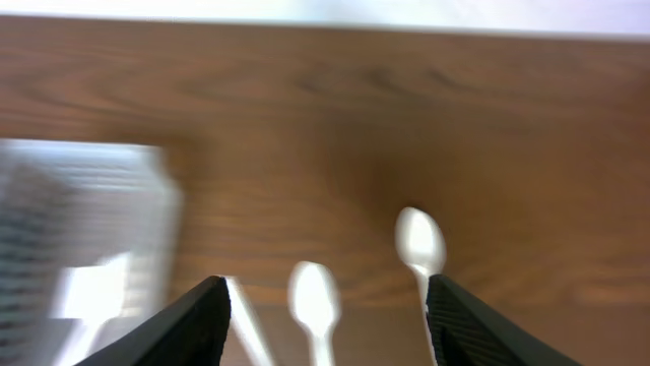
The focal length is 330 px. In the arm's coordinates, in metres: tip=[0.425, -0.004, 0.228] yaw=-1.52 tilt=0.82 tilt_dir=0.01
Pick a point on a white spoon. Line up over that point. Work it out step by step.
White spoon: at (315, 306)
Where the gripper would land: (310, 312)
Offset right in the picture ≈ 0.004 m
Offset up in the picture ≈ 0.005 m
Picture right, in the arm's axes = (cos(yaw), sin(yaw)) = (cos(-1.52), sin(-1.52)) = (0.051, -0.999)
Picture up, in the arm's axes = (-sin(yaw), cos(yaw)) = (0.999, 0.051)
Move = offset right × picture right + offset up × picture up = 0.004 × (0.051, -0.999) + 0.005 × (0.999, 0.051) = (0.005, -0.004) m
New position = tip + move = (0.425, -0.004) + (0.005, -0.004) = (0.430, -0.008) m
Length of the move = √(0.005² + (-0.004)²) = 0.006 m
Lined up already (within 0.02 m)? 0.006 < 0.02, so yes
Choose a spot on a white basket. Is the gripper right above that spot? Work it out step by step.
White basket: at (91, 192)
Where the gripper would land: (310, 312)
Offset right in the picture ≈ -0.231 m
Offset up in the picture ≈ 0.113 m
Picture right, in the arm's axes = (cos(yaw), sin(yaw)) = (cos(-1.52), sin(-1.52)) = (0.051, -0.999)
Picture up, in the arm's axes = (-sin(yaw), cos(yaw)) = (0.999, 0.051)
Move = offset right × picture right + offset up × picture up = -0.231 × (0.051, -0.999) + 0.113 × (0.999, 0.051) = (0.101, 0.237) m
New position = tip + move = (0.425, -0.004) + (0.101, 0.237) = (0.526, 0.233) m
Length of the move = √(0.101² + 0.237²) = 0.258 m
Lined up (within 0.02 m)? 0.258 ≥ 0.02, so no
